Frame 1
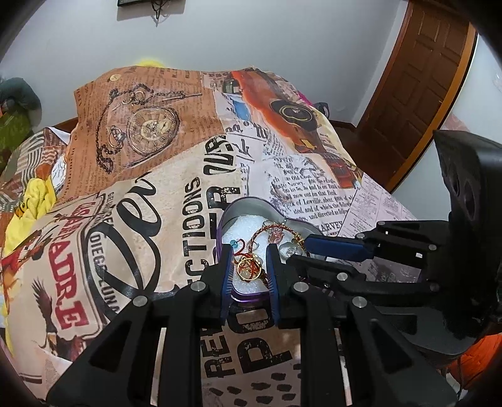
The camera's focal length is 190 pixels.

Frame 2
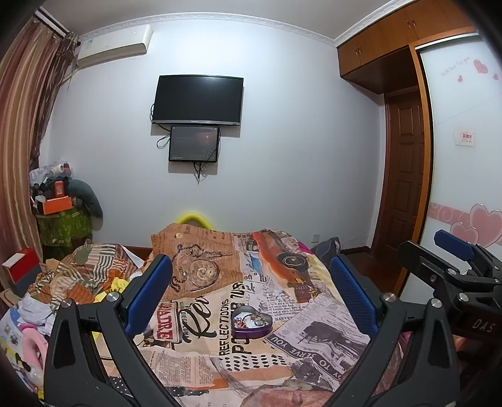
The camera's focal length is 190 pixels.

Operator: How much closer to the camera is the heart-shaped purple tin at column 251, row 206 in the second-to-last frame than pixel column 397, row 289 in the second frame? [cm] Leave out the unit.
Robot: 81.1
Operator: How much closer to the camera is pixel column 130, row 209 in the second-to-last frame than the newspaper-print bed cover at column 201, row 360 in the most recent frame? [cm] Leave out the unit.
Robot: 8.3
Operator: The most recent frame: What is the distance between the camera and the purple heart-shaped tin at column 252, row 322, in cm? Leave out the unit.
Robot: 39.9
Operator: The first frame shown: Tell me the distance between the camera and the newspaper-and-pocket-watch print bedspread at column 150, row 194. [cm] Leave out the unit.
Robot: 21.8
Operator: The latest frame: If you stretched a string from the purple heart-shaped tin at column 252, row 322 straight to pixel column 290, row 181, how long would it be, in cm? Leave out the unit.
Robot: 147.5
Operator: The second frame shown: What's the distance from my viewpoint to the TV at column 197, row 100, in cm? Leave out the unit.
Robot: 137.0
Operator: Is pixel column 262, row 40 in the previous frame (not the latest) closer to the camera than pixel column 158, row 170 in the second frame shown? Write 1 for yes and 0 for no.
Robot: 1
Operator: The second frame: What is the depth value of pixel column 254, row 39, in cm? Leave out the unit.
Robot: 139.7
